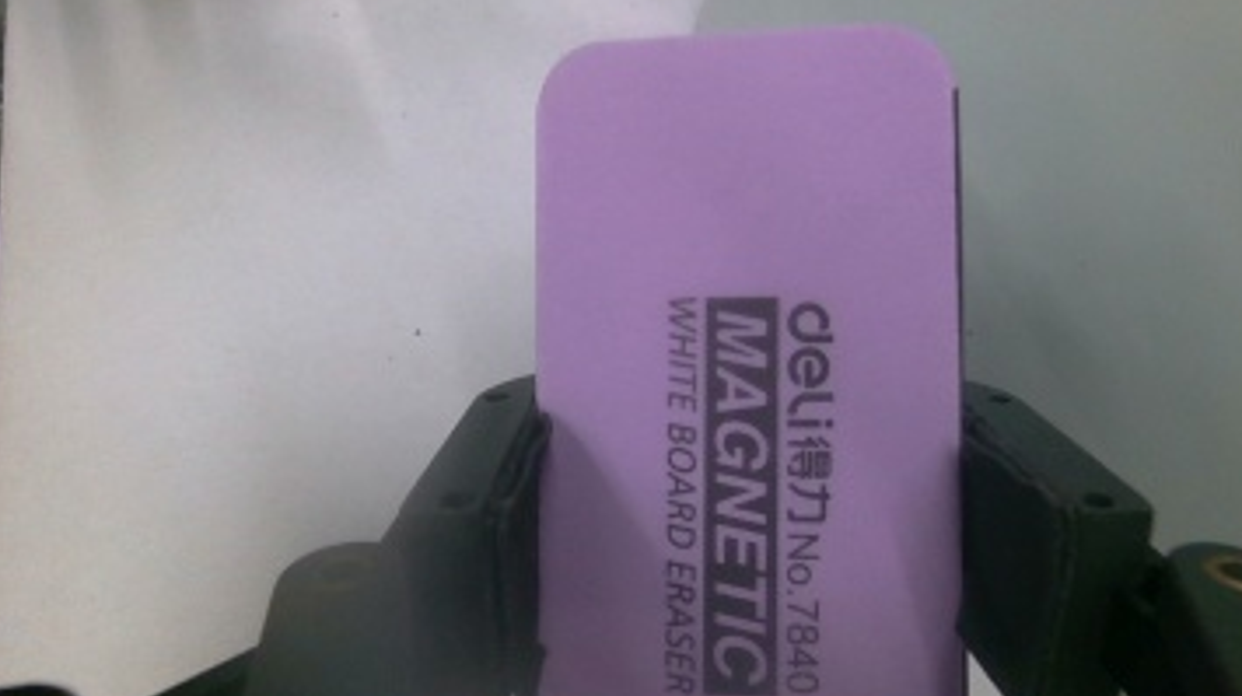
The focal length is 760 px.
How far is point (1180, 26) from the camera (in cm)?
10.9
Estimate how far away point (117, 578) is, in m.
0.154
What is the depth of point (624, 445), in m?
0.081
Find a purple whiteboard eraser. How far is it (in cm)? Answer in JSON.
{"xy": [750, 260], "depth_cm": 7.9}
